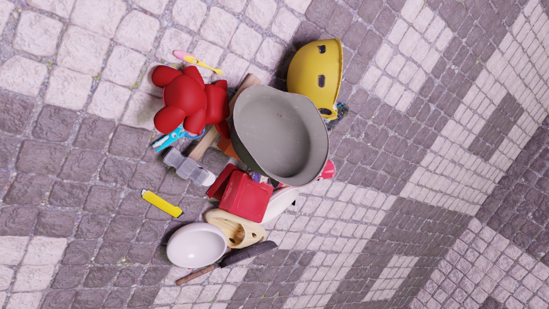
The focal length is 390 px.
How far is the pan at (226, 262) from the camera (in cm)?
129.5
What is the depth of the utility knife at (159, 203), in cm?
107.6
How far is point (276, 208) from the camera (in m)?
1.273
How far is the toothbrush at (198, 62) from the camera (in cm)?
92.6
